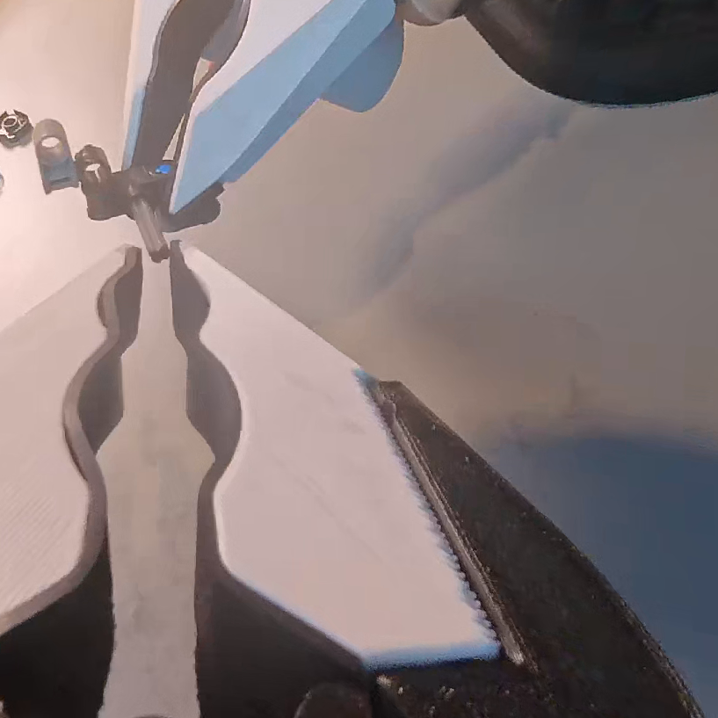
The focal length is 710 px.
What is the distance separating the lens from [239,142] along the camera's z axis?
151 mm

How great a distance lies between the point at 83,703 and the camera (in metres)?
0.17

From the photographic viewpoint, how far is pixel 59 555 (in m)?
0.07

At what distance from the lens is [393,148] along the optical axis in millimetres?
266

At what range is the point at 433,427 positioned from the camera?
9.6 cm

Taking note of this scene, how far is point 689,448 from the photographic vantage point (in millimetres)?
213
